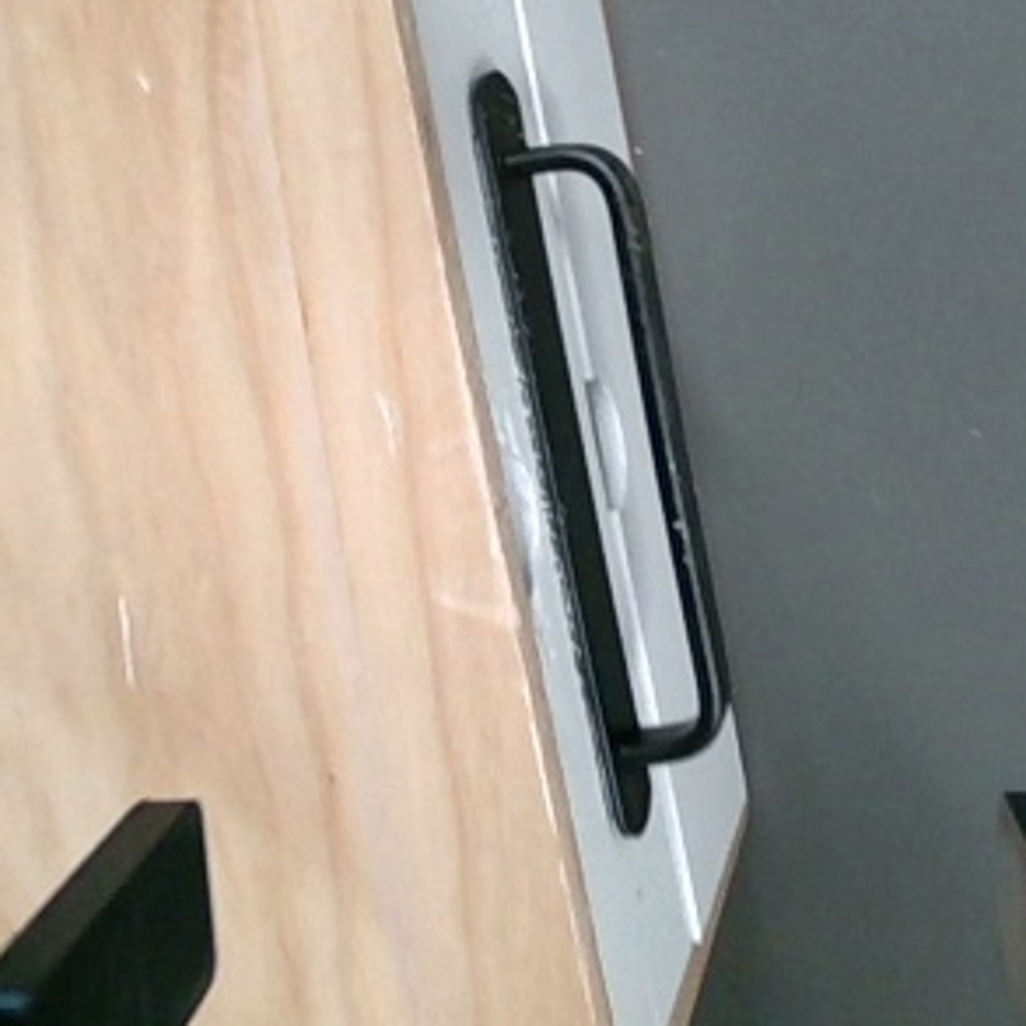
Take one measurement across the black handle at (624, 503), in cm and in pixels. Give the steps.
Physical span ≈ 16.6 cm
Edge pixels: (554, 143), (674, 758)
Span in the image = √((674 − 554)² + (758 − 143)²) = 627 px
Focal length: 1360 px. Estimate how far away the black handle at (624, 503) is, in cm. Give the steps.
Distance from the camera = focal length × physical span ÷ span in the image = 1360 × 16.6 ÷ 627 = 36.0 cm
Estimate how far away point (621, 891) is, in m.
0.358
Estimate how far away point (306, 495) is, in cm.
31.3
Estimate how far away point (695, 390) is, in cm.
51.6
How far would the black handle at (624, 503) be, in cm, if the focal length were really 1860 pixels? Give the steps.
Distance from the camera = focal length × physical span ÷ span in the image = 1860 × 16.6 ÷ 627 = 49.2 cm
